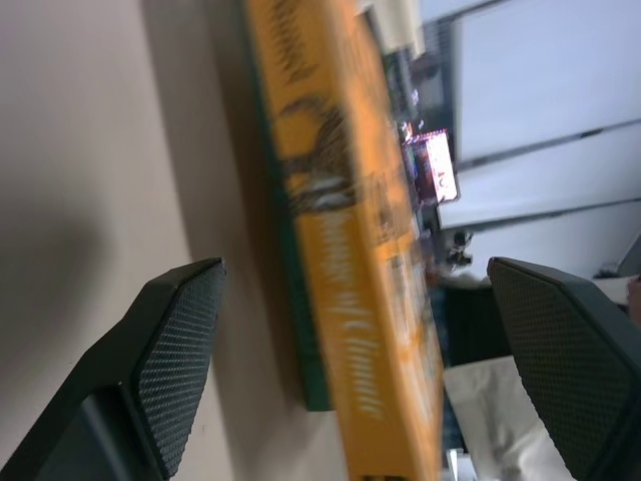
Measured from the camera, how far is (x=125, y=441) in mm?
60

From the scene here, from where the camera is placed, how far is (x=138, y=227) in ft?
0.407

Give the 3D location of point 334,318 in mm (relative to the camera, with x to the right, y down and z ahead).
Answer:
(4, 28, 148)

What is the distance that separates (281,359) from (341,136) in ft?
0.402

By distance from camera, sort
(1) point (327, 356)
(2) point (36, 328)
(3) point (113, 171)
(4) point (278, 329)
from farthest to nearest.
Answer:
(4) point (278, 329), (1) point (327, 356), (3) point (113, 171), (2) point (36, 328)

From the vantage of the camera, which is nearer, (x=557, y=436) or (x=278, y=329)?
(x=557, y=436)

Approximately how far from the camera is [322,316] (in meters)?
0.150

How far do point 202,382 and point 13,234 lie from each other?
5.2 centimetres

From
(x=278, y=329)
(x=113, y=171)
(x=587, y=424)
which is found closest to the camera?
(x=587, y=424)

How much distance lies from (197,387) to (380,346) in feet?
0.259

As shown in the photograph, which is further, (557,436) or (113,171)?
(113,171)

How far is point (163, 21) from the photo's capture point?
16.2 cm

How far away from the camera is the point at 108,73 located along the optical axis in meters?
0.126

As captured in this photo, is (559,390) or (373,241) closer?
(559,390)

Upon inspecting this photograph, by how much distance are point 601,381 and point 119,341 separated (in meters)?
0.078

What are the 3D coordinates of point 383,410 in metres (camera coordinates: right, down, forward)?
(0.023, 0.063, 0.148)

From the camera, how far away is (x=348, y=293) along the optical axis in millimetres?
146

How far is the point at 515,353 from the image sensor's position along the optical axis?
91 mm

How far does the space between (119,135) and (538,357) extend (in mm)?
131

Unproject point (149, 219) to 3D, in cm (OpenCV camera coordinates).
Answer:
(-5.7, -0.8, 13.0)

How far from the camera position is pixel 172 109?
0.511 feet

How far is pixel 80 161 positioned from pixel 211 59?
112 mm

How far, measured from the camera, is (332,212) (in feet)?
0.468
